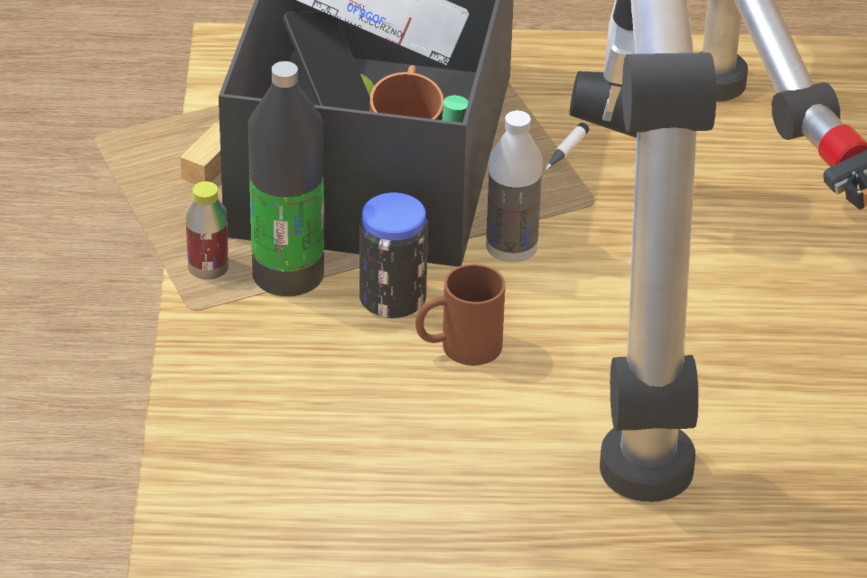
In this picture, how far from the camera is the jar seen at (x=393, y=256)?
11.4 ft
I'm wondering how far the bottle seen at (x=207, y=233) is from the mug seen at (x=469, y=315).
1.1 ft
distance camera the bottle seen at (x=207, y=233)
11.6 ft
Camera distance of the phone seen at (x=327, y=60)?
11.9 ft
